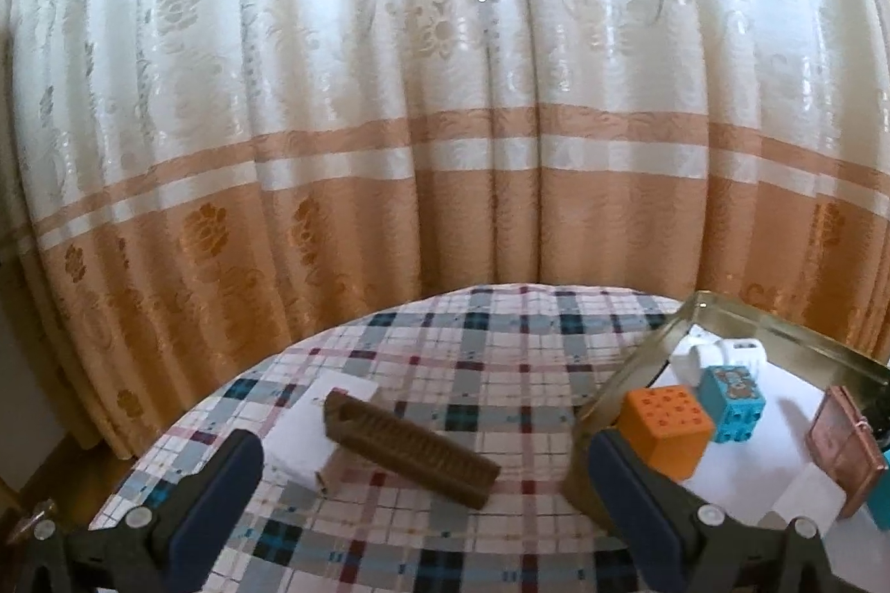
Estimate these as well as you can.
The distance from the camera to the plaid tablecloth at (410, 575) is 0.154 m.
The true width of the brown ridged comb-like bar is 0.028 m.
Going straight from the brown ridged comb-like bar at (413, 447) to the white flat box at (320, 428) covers 0.055 m.
